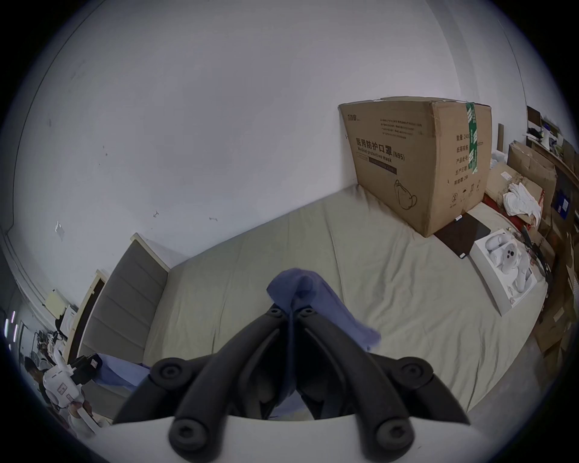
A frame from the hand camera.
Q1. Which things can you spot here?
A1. Cardboard boxes, bed, cloth, black gripper, white tray

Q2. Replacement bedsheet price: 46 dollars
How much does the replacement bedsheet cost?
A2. The replacement bedsheet costs 46 dollars.

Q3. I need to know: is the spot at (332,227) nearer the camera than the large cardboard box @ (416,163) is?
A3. no

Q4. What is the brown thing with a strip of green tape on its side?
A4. A cardboard box

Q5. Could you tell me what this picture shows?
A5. A black gripper holds a bluish-purple cloth over a bed with a beige sheet, with boxes and clutter off to the right.

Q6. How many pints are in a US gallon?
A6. 8 pints

